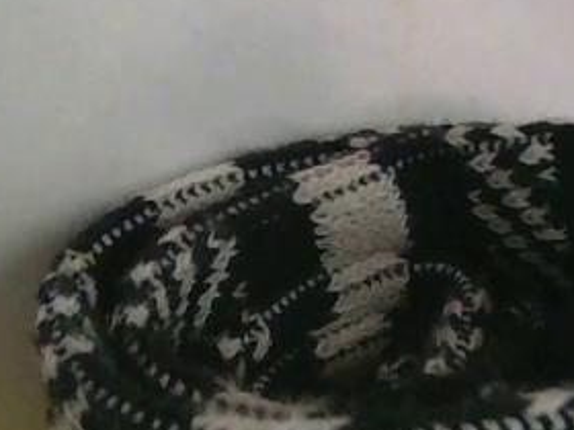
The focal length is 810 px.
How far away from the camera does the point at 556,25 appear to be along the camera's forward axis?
10.1cm

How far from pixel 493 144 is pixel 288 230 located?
0.023 m

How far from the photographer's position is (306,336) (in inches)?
3.58

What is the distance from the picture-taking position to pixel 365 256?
90mm

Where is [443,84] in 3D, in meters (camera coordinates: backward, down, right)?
(-0.097, -0.016, 0.019)

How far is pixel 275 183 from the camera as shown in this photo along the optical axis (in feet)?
0.277

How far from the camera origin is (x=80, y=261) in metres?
0.074

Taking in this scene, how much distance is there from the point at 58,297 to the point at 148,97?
0.023 m

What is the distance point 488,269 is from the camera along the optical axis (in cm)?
9.2

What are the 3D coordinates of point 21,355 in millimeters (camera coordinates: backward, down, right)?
(-85, 15, -28)

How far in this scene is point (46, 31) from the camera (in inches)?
2.93

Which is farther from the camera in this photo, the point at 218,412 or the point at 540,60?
the point at 540,60

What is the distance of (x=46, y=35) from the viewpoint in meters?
0.075

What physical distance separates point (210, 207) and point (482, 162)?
2.9cm

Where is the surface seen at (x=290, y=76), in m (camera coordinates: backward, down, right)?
(-0.087, -0.015, 0.000)

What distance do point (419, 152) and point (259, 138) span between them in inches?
0.68

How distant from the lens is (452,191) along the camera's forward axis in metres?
0.088

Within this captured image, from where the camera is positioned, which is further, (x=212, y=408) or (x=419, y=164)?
(x=419, y=164)
